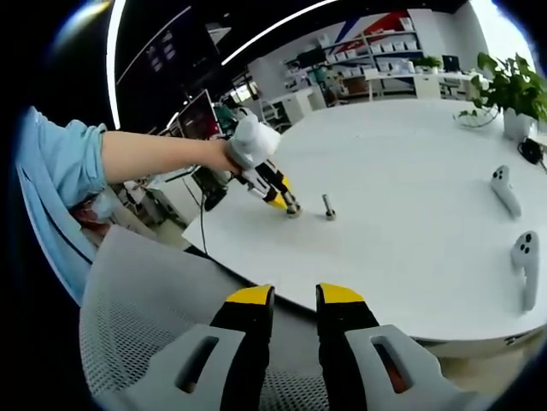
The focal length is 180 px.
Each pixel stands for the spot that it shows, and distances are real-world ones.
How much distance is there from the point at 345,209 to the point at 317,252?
4.50 inches

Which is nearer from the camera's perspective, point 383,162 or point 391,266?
point 391,266

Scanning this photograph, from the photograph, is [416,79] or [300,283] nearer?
[300,283]

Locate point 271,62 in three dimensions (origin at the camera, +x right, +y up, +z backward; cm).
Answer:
(-53.9, 455.2, -446.4)

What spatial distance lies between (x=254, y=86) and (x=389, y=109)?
18.324 ft

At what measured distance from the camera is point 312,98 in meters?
3.683

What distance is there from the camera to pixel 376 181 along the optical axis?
39.1 centimetres

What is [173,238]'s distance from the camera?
2367mm

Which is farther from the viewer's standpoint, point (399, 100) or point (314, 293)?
point (399, 100)

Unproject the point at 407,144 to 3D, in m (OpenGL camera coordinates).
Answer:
(0.368, 0.188, -0.448)

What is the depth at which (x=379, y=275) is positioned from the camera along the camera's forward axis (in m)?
0.234

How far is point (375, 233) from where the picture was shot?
0.292 meters

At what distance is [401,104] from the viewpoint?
0.747 meters

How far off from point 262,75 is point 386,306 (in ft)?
20.722

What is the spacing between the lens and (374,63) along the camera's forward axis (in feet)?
11.358

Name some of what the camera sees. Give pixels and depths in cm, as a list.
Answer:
- stud (326,206): 34.5 cm
- white bench (411,222): 27.1 cm

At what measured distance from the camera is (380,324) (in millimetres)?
178

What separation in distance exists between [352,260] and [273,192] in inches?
7.62
